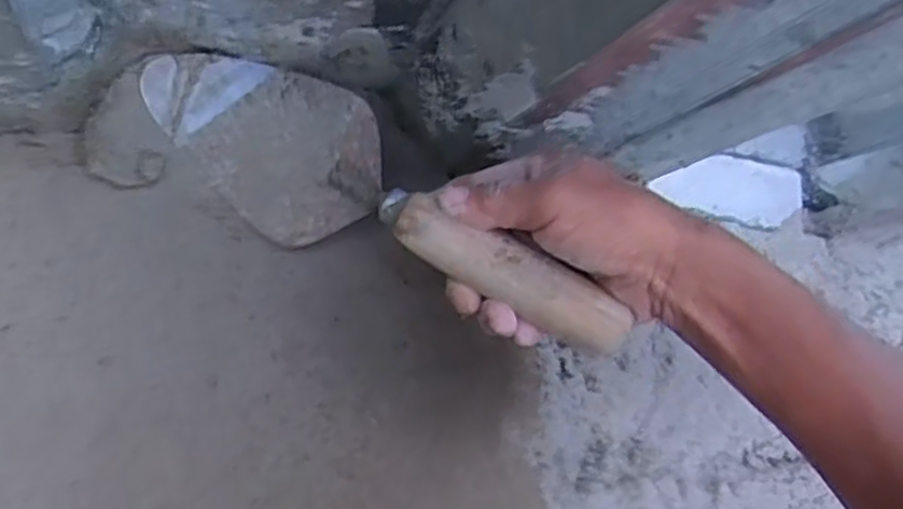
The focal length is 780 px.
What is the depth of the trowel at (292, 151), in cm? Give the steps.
Opposite edges: (221, 57), (596, 352)
Actual size: about 24.5 cm
Size in the image = sqrt((596 - 221)^2 + (352 - 57)^2) = 477 px
Depth = focal length * actual size / size in the image = 780 * 24.5 / 477 = 40.1 cm
